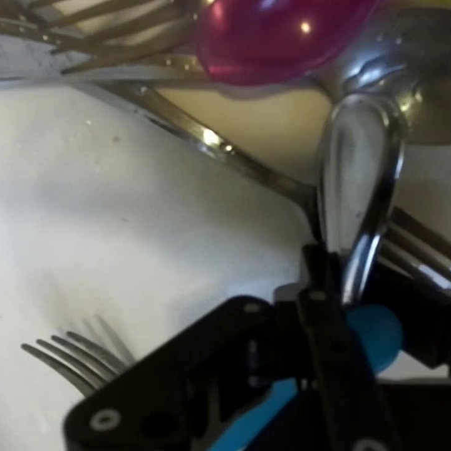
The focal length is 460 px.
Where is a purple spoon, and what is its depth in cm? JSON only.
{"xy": [267, 39], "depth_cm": 12.9}
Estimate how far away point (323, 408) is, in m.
0.078
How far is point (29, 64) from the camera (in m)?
0.146
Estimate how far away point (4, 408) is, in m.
0.197
